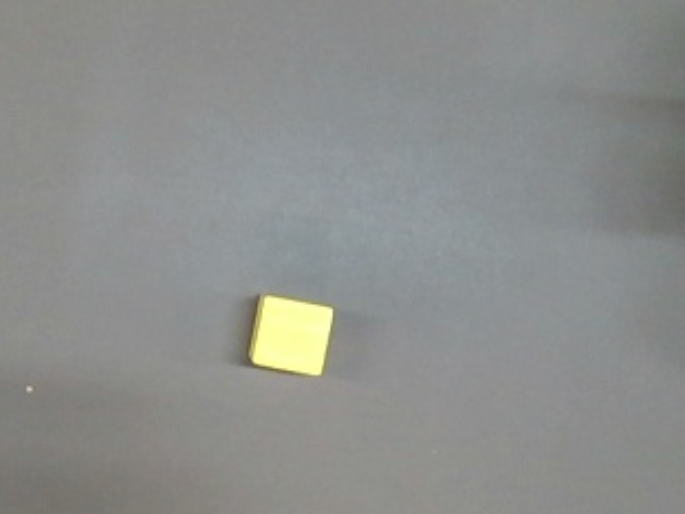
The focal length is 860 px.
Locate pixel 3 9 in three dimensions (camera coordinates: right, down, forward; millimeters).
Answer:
(-251, -184, 616)

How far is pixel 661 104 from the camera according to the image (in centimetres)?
69.4

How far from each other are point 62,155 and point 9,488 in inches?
10.03

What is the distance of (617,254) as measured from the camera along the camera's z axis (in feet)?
2.25

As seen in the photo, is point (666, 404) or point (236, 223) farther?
point (666, 404)

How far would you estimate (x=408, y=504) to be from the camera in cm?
65.7

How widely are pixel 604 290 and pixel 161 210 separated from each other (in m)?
0.34

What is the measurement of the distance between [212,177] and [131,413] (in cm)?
18.8

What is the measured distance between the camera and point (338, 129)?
2.147 ft

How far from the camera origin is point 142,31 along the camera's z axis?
63.3 cm

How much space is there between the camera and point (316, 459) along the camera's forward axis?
2.121 feet

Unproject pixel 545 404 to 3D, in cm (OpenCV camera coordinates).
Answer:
(15.3, 11.4, 67.5)

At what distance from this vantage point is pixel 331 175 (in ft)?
2.14

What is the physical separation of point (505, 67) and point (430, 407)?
0.861 feet

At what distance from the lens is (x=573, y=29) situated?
68.4 cm

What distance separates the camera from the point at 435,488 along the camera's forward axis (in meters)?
0.66

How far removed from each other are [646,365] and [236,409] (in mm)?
317

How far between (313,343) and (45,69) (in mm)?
284

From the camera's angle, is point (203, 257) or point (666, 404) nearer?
point (203, 257)

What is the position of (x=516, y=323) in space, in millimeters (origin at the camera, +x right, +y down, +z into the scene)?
(130, 51, 673)

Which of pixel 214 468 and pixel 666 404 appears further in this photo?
pixel 666 404
